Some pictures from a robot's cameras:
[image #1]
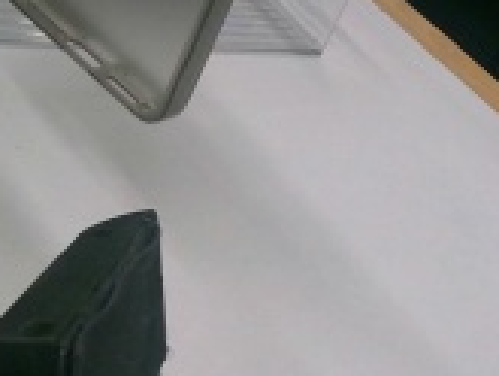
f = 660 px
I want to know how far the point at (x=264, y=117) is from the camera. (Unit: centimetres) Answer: 34.6
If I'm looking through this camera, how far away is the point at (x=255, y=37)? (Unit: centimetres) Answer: 40.4
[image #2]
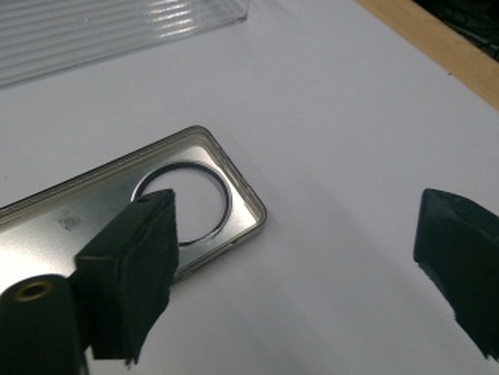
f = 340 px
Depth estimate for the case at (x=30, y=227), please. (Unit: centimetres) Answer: 18.5
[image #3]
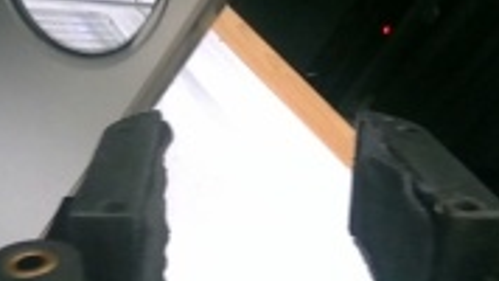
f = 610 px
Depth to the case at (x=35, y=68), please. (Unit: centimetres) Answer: 16.6
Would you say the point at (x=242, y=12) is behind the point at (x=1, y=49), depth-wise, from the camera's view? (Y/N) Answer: Y
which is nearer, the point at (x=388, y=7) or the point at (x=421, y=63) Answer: point at (x=388, y=7)
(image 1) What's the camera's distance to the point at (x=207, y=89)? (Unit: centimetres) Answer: 34.5
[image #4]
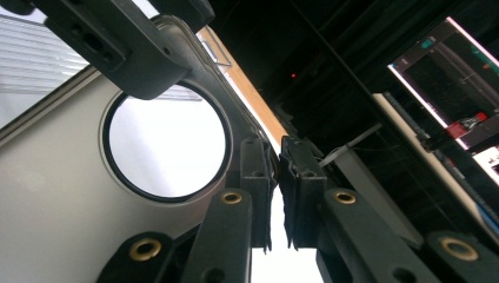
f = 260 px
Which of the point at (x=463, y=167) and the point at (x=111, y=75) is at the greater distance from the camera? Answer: point at (x=463, y=167)
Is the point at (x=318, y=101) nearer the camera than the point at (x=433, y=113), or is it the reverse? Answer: point at (x=433, y=113)
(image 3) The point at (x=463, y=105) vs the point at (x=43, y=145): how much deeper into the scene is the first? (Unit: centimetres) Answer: 187.3
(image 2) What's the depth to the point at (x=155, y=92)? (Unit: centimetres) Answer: 24.3
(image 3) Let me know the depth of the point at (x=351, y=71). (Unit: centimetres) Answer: 164.6
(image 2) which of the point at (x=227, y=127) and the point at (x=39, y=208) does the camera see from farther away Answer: point at (x=227, y=127)
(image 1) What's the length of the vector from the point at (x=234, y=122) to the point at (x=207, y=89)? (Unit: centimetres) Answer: 2.7
